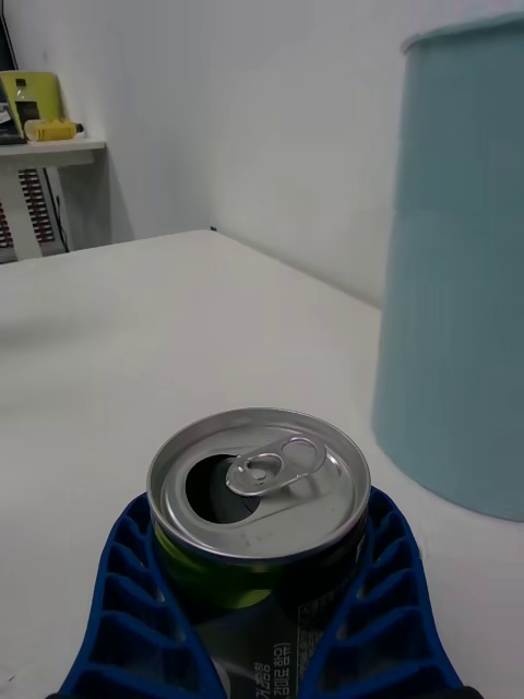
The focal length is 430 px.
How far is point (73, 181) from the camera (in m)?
2.017
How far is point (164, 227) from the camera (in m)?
1.056
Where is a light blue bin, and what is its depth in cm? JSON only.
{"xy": [450, 394], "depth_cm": 21.7}
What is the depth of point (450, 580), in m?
0.202
